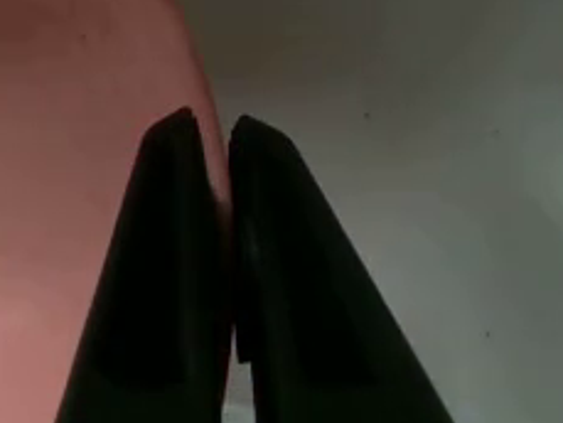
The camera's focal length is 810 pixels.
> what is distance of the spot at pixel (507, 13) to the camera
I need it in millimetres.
176
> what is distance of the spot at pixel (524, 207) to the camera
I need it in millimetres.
165
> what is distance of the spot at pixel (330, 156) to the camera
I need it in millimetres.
177
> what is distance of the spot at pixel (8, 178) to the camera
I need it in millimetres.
155
